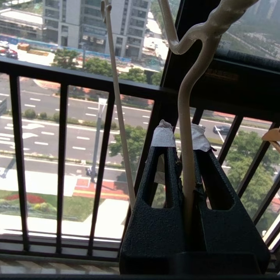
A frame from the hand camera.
Input: Estimate, in the real 3D scene, the distance from the point at x=273, y=88 to the point at x=103, y=176.
Output: 62.9 cm
Input: dist the point at x=84, y=233 to the point at x=98, y=265?
Output: 16.6 cm
Input: From this vantage point, how far off is the point at x=252, y=110?
Output: 75.0 cm
